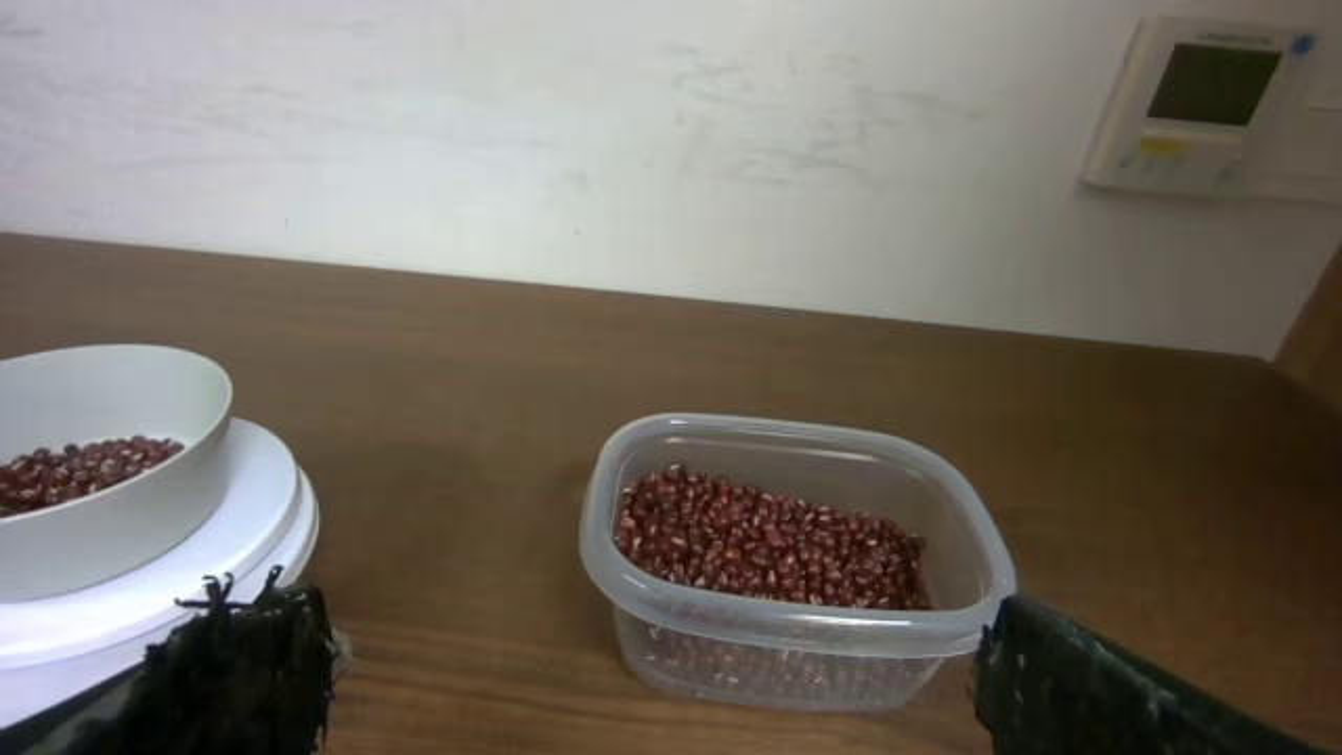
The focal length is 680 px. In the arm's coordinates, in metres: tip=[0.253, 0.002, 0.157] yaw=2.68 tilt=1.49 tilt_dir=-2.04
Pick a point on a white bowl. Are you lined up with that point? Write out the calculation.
White bowl: pixel (87, 395)
Going straight down, the gripper lands: below the picture
Offset right in the picture ~ -0.253 m
Offset up in the picture ~ 0.189 m
Picture right, in the arm's axes = (cos(yaw), sin(yaw)) = (cos(2.68), sin(2.68)) = (-0.895, 0.445)
Picture up, in the arm's axes = (-sin(yaw), cos(yaw)) = (-0.445, -0.895)
Move = offset right * picture right + offset up * picture up = -0.253 * (-0.895, 0.445) + 0.189 * (-0.445, -0.895) = (0.142, -0.282) m
Goal = tip + move = (0.253, 0.002) + (0.142, -0.282) = (0.395, -0.280) m
Distance to move = sqrt(0.142**2 + (-0.282)**2) = 0.316 m
Lined up (within 0.02 m)? 0.316 >= 0.02, so no
